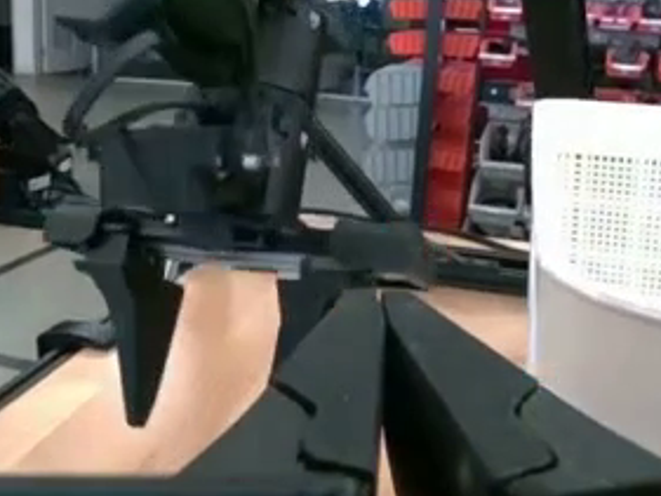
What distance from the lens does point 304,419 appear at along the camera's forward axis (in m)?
0.068

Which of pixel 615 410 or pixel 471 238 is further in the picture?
pixel 471 238

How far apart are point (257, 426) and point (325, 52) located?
0.328 metres

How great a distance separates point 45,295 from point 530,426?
2935mm

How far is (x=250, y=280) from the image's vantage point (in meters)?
0.713

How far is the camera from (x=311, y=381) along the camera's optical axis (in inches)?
2.98

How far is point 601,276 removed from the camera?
15.18 inches

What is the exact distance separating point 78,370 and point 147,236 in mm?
226

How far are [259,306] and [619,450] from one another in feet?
1.984

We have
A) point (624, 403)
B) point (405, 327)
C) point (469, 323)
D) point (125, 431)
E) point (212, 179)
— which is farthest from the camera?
point (469, 323)

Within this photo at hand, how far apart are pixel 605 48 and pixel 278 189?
1.904 metres

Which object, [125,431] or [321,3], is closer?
[321,3]

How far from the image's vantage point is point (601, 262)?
0.384m

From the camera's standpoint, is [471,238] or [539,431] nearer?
[539,431]

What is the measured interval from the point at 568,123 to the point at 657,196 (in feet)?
0.180

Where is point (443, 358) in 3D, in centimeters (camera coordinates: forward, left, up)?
(8.3, -1.2, -1.2)

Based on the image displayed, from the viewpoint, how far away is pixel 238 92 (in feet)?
1.099

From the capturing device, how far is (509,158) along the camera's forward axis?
7.160ft

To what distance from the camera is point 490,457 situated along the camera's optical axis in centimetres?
6.3

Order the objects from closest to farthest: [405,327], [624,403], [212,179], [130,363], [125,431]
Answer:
[405,327] < [624,403] < [212,179] < [130,363] < [125,431]

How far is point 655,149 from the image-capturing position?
14.49 inches

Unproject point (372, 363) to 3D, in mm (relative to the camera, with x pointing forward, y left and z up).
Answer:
(81, -4, -12)

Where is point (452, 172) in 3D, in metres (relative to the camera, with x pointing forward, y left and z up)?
(2.401, -0.381, 0.240)
